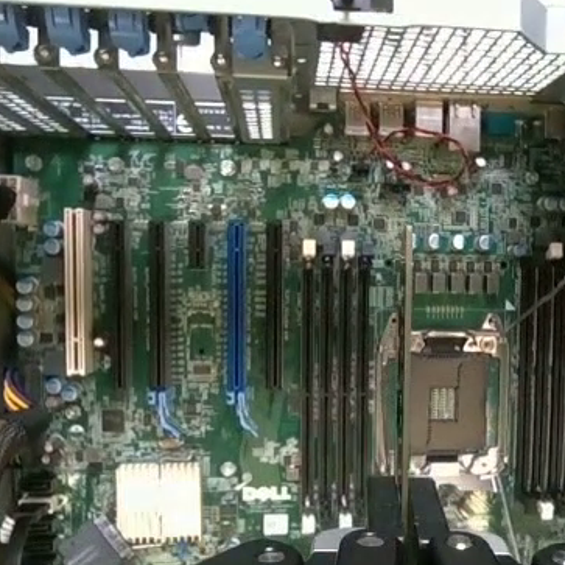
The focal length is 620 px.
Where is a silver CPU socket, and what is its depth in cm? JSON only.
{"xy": [449, 399], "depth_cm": 35.3}
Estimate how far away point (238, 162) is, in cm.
33.2
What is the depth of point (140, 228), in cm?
32.8
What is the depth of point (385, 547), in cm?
10.7
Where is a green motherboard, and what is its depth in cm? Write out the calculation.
Location: (321, 329)
Endpoints: (26, 380), (522, 360)
Size in pixels = sqrt((522 - 26)^2 + (380 - 360)^2) = 496 px
True size: about 27.1 cm
Distance from the camera = focal length * true size / size in pixels = 620 * 27.1 / 496 = 33.9 cm
